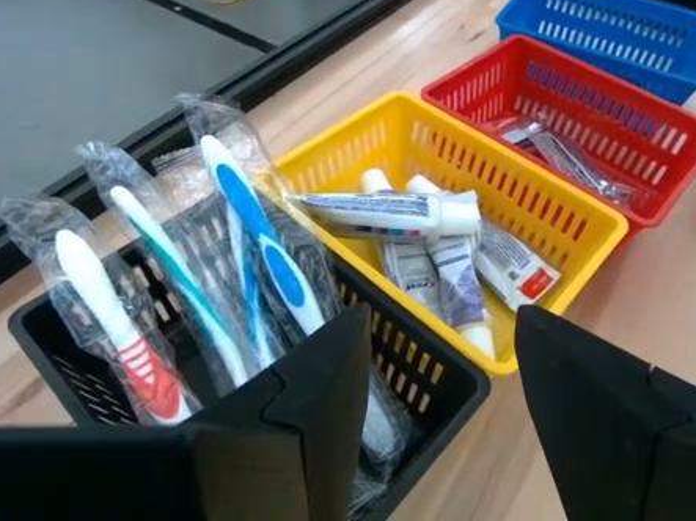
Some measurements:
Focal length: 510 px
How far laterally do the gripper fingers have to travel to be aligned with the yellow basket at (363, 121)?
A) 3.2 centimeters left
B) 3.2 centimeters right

A

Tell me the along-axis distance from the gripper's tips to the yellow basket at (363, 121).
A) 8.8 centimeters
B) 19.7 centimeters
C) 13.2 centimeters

B

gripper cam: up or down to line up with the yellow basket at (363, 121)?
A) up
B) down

A

